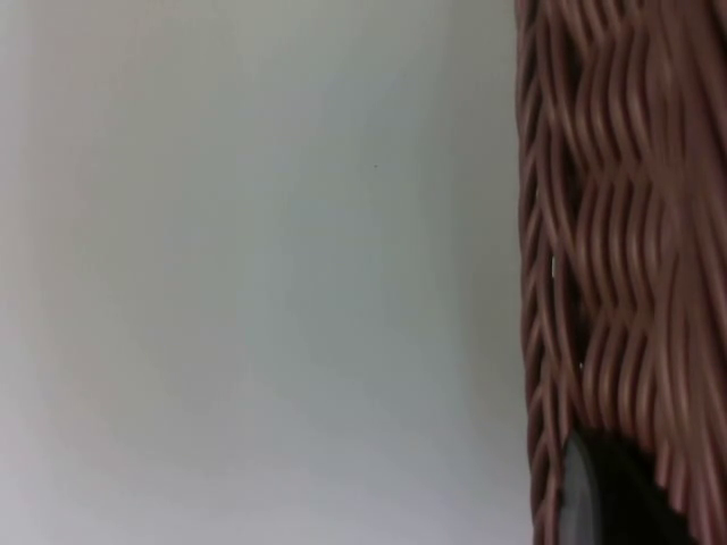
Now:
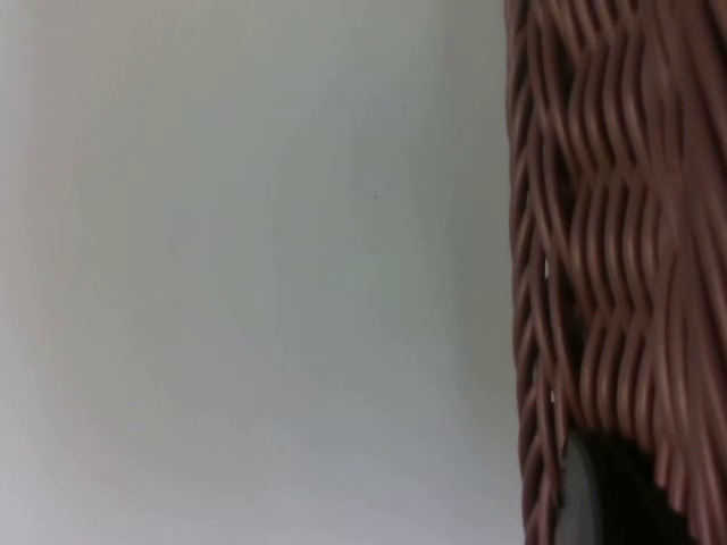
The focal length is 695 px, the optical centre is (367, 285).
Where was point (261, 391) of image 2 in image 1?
[263, 361]
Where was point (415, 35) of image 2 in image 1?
[420, 0]
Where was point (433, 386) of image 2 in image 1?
[436, 358]
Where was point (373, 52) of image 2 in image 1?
[377, 17]
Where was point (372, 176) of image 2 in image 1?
[375, 145]
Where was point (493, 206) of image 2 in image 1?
[498, 176]
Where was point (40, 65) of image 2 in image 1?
[36, 27]
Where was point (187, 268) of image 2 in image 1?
[188, 237]
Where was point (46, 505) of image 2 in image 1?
[47, 474]
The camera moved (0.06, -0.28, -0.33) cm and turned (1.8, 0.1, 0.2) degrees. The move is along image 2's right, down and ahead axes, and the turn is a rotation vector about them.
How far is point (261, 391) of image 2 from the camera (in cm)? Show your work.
In image 1: (263, 361)
Lens distortion: small
Without the rotation = (263, 361) rotated by (-1.8, -0.1, -0.2) degrees = (262, 384)
Disparity in y = 384 − 391 = -7 px, too small to triangulate
Depth ≈ 27.4 cm
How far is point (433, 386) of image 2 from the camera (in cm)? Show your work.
In image 1: (436, 358)
Lens distortion: small
Without the rotation = (436, 358) rotated by (-1.8, -0.1, -0.2) degrees = (435, 380)
Disparity in y = 380 − 386 = -6 px, too small to triangulate
Depth ≈ 30.4 cm
